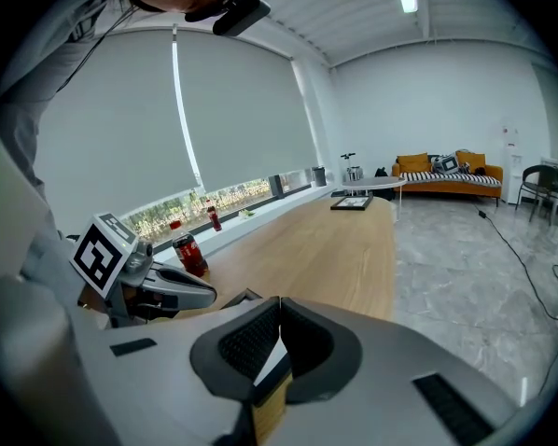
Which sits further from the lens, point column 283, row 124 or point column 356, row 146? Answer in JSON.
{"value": "point column 356, row 146"}
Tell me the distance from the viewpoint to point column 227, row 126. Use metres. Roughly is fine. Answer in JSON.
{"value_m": 1.1}
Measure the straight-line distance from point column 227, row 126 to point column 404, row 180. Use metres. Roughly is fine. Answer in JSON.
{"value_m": 1.7}
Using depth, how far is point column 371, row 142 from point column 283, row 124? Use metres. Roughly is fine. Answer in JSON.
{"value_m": 1.9}
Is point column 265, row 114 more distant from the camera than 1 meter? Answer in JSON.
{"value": true}
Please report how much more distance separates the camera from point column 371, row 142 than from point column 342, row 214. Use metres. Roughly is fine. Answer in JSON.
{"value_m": 1.7}
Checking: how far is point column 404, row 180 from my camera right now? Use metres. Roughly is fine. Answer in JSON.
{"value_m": 1.0}
